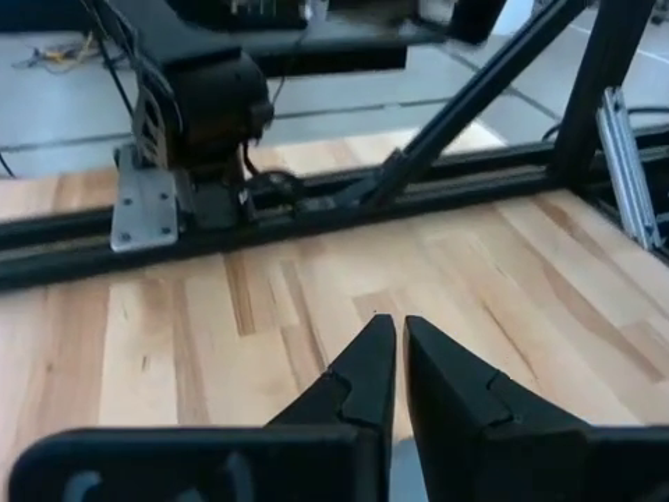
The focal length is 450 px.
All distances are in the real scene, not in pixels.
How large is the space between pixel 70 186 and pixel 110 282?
15.1 centimetres

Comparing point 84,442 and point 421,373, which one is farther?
point 421,373

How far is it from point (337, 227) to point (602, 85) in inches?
11.40

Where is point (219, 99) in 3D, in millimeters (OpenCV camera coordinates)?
(-73, -96, 291)

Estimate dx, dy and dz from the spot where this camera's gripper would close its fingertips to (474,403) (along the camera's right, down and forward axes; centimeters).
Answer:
(0.4, 0.1, -4.6)

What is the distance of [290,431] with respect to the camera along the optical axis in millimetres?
35

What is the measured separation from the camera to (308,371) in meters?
0.276

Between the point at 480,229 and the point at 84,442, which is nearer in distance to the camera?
the point at 84,442

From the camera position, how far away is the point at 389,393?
0.067m

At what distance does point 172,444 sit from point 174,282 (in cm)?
31.8

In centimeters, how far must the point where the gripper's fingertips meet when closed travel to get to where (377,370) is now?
3.5

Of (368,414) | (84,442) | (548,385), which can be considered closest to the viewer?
(84,442)

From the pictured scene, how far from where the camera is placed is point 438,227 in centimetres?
39.5

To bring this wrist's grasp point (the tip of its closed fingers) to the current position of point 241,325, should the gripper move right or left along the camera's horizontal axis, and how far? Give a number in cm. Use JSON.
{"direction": "left", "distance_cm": 7.7}

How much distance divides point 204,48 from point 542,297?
289mm

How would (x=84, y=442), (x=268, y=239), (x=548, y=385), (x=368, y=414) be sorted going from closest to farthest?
1. (x=84, y=442)
2. (x=368, y=414)
3. (x=548, y=385)
4. (x=268, y=239)

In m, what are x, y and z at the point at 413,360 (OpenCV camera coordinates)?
(0.015, 0.021, 0.087)

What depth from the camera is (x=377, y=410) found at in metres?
0.061

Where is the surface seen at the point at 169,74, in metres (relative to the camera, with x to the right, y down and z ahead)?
(-0.100, -0.107, 0.278)

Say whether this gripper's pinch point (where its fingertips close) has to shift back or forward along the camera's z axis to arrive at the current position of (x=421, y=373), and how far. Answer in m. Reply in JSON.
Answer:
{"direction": "back", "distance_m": 0.027}

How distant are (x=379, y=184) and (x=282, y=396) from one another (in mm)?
207

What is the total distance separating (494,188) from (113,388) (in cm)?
35.1

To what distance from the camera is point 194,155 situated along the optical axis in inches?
12.58

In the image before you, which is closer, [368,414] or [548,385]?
[368,414]

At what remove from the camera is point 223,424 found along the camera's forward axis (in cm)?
24.9

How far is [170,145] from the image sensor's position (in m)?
0.309

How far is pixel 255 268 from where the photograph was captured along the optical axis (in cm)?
35.1
